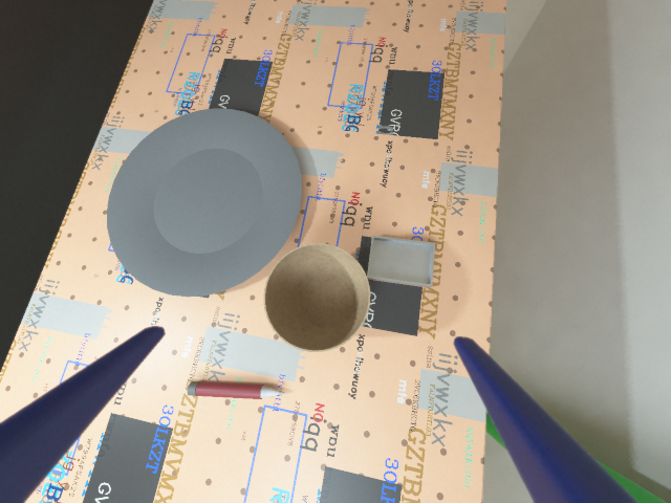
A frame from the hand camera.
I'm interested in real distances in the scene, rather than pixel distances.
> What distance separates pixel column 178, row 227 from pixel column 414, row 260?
0.304 m
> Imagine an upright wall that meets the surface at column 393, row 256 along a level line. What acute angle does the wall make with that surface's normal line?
0°
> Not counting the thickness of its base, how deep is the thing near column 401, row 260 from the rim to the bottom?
0.010 m
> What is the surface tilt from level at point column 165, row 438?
0°
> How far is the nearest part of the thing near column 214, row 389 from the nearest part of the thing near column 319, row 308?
0.068 m
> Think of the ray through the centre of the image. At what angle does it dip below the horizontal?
76°
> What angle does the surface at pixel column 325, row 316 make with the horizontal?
0°
